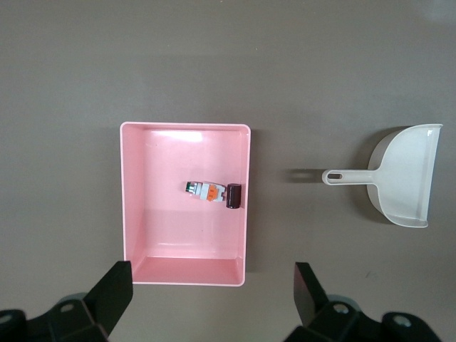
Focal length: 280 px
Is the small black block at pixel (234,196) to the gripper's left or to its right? Right.
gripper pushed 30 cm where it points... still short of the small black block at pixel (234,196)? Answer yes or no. Yes.
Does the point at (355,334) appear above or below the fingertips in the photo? Below.
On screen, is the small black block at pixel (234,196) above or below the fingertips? Above.
